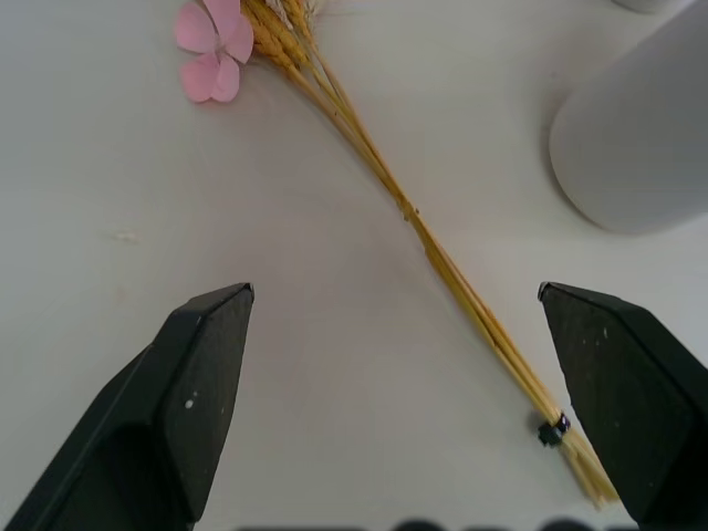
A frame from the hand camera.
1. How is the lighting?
The lighting is soft and rather dim, with only faint shadows.
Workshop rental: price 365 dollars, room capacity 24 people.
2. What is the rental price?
The rental price is 365 dollars.
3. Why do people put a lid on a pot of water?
A lid traps heat so the water boils faster.
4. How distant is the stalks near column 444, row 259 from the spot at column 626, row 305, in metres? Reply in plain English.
Around 0.113 m, point to point.
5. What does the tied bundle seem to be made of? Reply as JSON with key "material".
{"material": "dried plant stalks"}
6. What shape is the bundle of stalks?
Long, thin and mostly straight
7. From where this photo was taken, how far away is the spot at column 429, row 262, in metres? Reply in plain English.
Estimated at 0.193 m.
